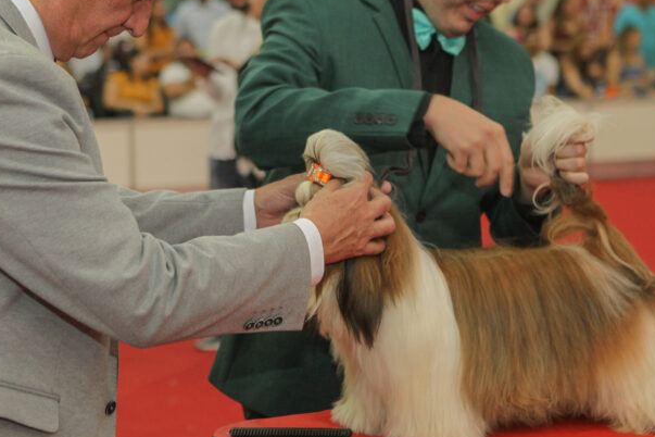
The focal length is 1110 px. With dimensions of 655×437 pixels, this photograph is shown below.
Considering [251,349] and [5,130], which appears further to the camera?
[251,349]

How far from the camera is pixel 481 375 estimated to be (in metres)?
2.10

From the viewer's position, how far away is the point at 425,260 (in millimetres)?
2049

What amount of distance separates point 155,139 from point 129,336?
26.6 feet

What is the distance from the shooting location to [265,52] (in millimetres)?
2241

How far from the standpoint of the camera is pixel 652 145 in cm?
1145

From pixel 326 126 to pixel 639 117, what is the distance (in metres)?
9.82

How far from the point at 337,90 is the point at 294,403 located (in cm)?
68

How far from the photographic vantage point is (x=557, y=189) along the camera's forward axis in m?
2.30

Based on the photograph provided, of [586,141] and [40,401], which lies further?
[586,141]

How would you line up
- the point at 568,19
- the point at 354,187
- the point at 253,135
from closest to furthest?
the point at 354,187
the point at 253,135
the point at 568,19

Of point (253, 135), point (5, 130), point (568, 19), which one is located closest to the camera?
point (5, 130)

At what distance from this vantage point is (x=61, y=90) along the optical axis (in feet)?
4.76

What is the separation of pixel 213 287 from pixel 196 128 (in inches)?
320

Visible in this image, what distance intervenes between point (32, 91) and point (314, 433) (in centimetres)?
101

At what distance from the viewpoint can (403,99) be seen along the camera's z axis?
2005 mm

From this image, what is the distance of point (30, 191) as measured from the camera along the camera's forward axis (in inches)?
55.1

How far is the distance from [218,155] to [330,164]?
4.24m

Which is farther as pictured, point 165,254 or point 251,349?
point 251,349

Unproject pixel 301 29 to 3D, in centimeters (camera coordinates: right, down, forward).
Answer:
(-5, -38, 226)

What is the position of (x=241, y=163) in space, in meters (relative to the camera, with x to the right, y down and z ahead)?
(-0.45, -0.29, 5.81)

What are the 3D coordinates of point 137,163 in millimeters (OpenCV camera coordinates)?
(-1629, -469, 9455)

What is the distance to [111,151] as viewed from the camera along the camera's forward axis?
30.7 feet
